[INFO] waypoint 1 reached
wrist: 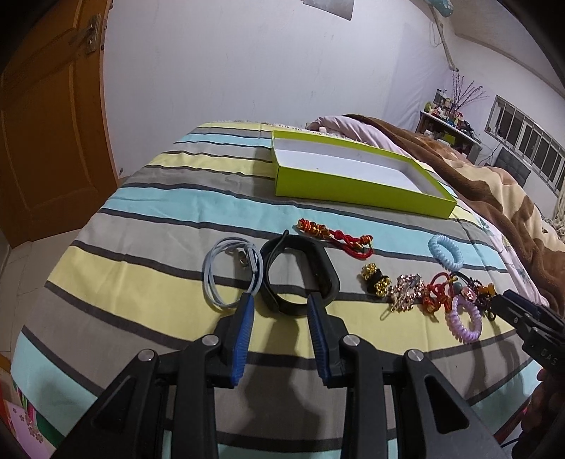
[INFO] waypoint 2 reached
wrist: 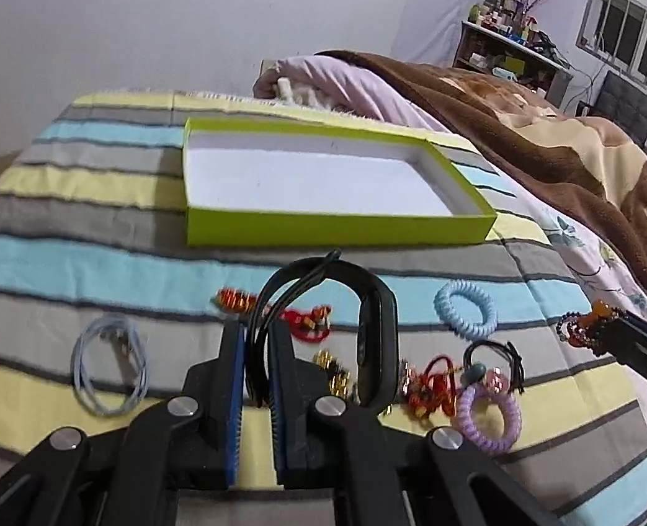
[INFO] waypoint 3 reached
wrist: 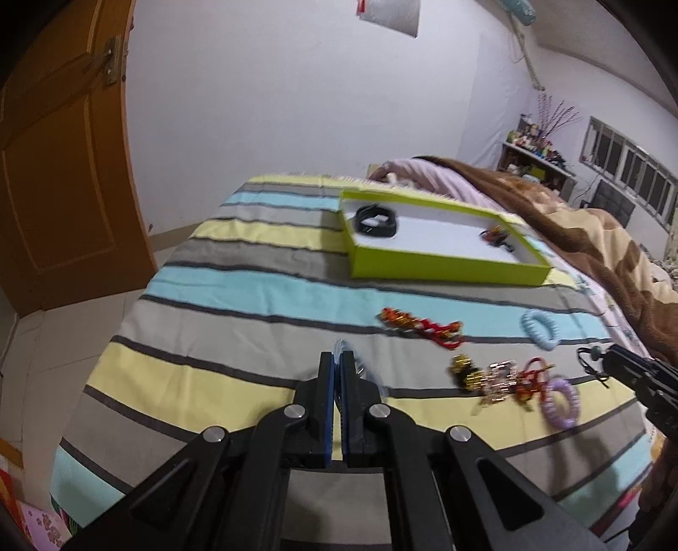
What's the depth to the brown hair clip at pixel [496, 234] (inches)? about 13.1 inches
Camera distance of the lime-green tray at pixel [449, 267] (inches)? about 9.4 inches
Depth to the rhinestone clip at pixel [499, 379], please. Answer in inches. about 6.6 inches
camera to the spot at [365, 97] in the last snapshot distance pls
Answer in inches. about 42.9 inches
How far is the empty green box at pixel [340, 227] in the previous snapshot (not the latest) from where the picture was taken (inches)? about 11.0 inches
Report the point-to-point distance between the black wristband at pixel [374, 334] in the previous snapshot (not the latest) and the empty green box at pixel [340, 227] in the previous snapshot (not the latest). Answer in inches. about 6.0 inches
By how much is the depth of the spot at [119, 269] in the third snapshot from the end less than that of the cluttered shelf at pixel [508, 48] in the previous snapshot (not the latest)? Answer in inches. 74.7 inches
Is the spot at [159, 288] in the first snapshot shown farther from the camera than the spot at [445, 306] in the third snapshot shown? no
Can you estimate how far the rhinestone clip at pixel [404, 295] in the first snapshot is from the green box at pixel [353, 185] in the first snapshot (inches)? about 4.9 inches
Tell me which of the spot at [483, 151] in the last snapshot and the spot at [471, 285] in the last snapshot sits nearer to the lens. the spot at [471, 285] in the last snapshot
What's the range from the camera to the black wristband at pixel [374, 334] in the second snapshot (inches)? about 5.3 inches
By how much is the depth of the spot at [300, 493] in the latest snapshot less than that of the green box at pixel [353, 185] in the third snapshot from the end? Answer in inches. 4.5 inches
